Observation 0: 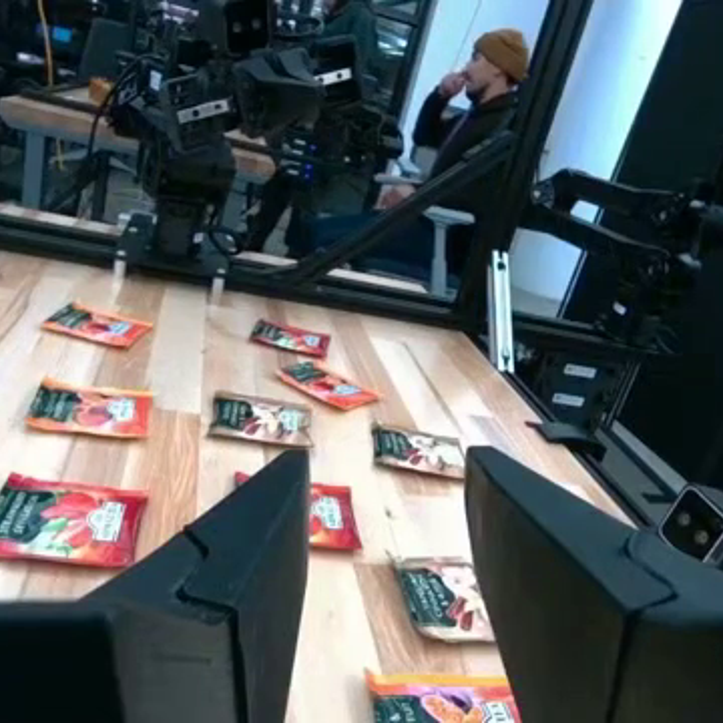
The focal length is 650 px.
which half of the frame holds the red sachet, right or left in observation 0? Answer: left
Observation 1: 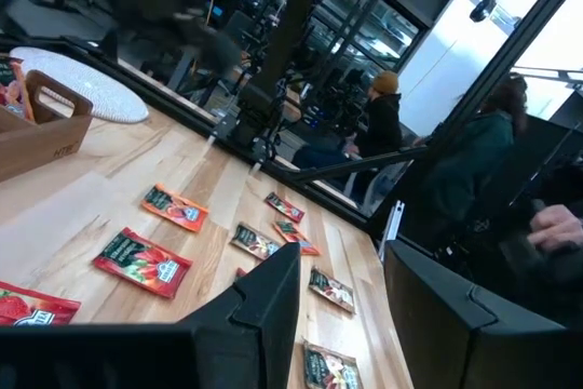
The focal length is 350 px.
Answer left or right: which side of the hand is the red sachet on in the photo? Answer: left
